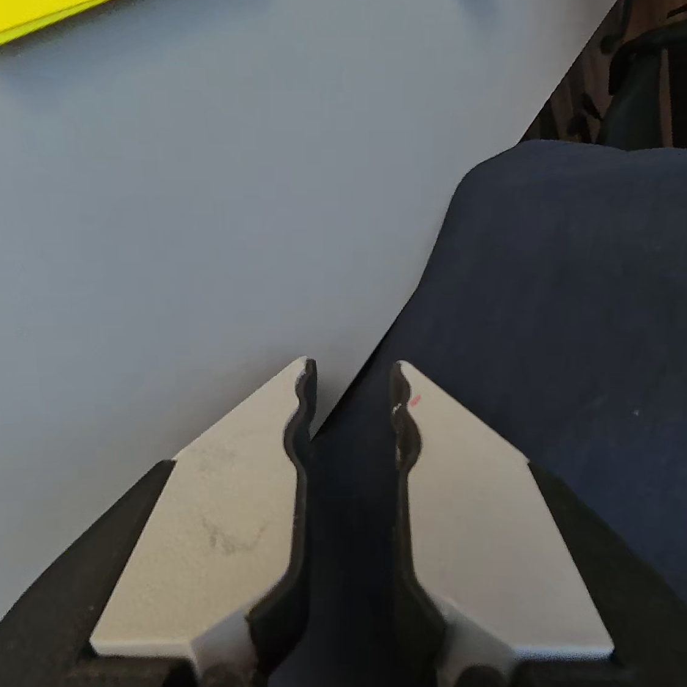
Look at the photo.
> What's the range from the camera to the spot at column 374, row 606? Answer in cm. Round it.
Approximately 15 centimeters
> How much more distant from the viewpoint is the spot at column 455, row 272 than the spot at column 230, row 26? Answer in cm. Round it.
Approximately 5 centimeters
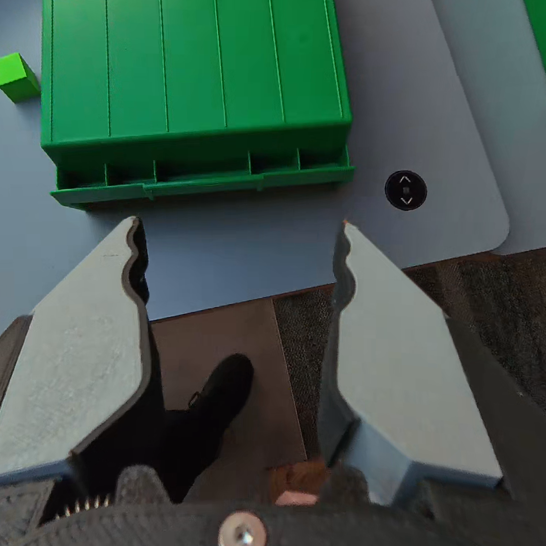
> What's the range from the camera to the spot at column 536, row 297? Answer in cm. Round it.
Approximately 115 centimeters
> How much more distant from the viewpoint is the spot at column 244, row 156 than the spot at column 96, row 347? Answer in cm. Round it.
Approximately 18 centimeters
